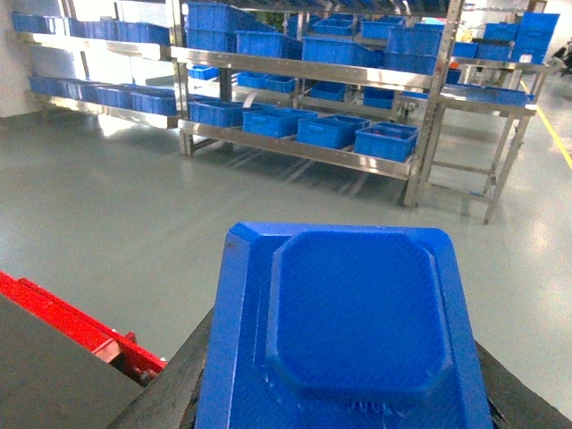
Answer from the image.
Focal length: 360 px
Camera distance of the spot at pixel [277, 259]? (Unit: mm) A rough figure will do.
about 69 mm
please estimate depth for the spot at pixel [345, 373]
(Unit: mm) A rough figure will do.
about 62 mm
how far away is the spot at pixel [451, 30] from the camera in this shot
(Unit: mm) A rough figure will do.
about 2003 mm
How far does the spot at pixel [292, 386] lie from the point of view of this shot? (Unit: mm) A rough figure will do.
about 61 mm
